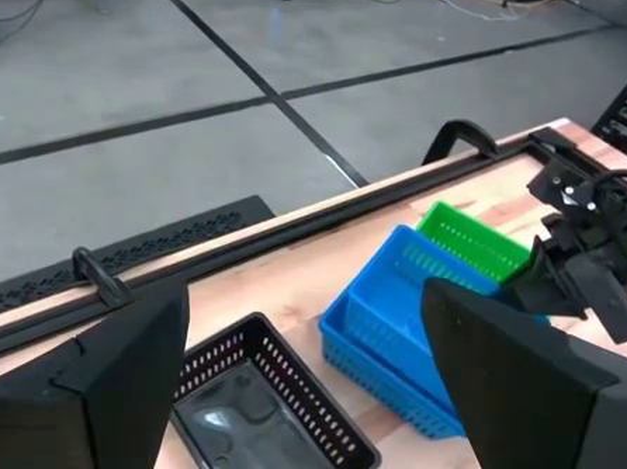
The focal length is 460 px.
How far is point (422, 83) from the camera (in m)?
2.65
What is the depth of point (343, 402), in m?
0.42
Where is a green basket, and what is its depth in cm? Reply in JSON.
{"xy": [463, 236], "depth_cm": 53.0}
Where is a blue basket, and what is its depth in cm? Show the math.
Location: (394, 391)
Edges: (325, 314), (436, 438)
Size in the image = sqrt((436 - 325)^2 + (438 - 314)^2) = 166 px
Physical size: about 14.5 cm
Depth = focal length * physical size / size in the image = 460 * 14.5 / 166 = 40.2 cm
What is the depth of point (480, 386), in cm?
8.3
